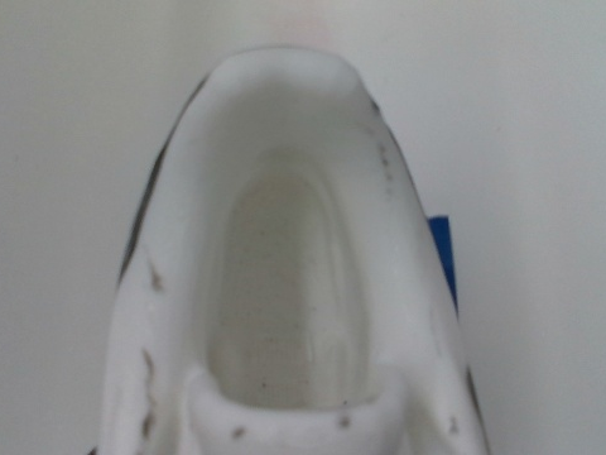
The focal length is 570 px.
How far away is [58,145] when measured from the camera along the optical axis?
0.209 m

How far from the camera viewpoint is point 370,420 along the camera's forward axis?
0.117m

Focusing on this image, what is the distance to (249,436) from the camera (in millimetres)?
109

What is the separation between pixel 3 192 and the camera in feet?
0.691

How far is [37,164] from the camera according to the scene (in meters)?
0.210

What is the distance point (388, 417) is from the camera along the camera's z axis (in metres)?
0.118

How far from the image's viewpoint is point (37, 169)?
209mm
